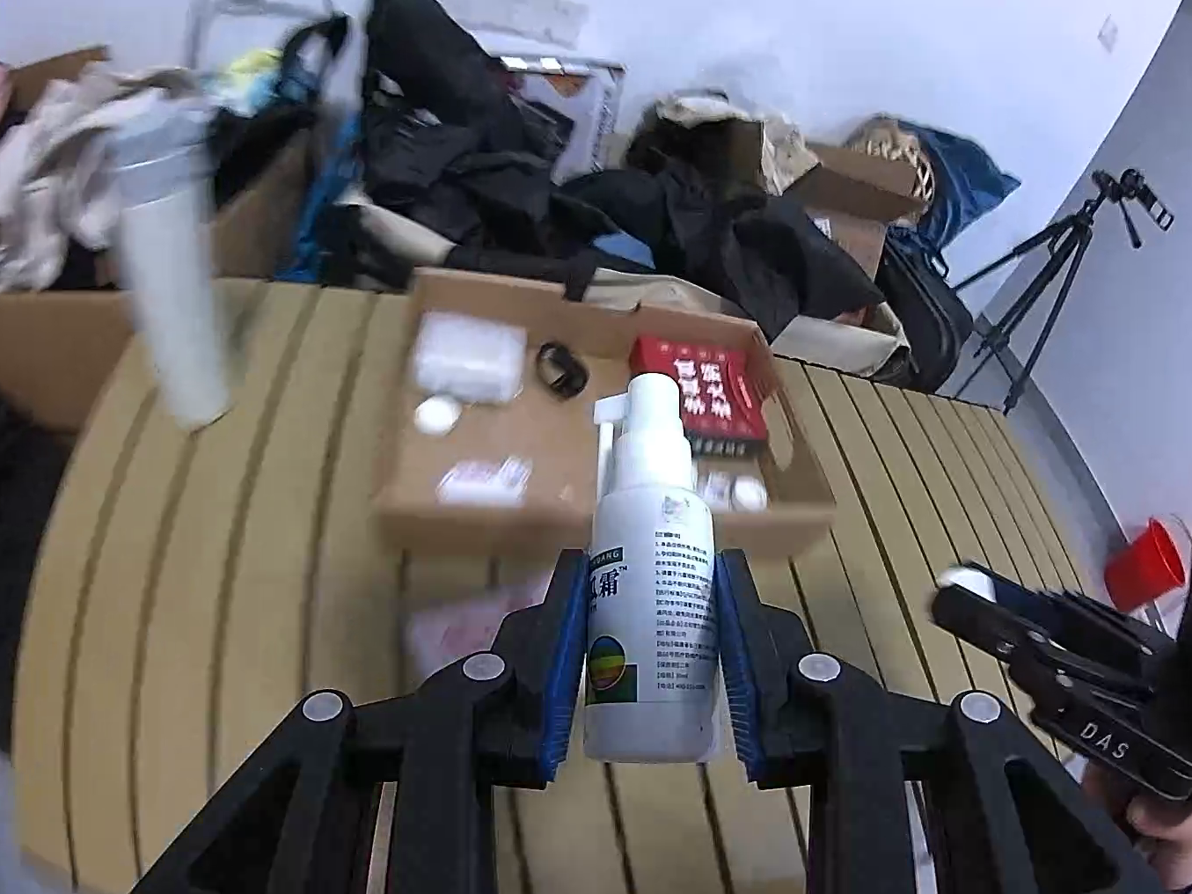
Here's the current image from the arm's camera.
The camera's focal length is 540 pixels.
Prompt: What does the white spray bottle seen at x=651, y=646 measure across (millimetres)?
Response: ~25 mm.

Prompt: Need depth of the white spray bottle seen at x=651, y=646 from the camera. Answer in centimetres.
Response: ~9.6 cm.

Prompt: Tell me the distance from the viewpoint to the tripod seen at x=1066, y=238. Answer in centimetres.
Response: ~93.4 cm.

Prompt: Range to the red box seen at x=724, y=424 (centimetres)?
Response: ~43.8 cm.

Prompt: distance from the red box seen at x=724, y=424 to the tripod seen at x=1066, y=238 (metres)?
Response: ~1.132 m.

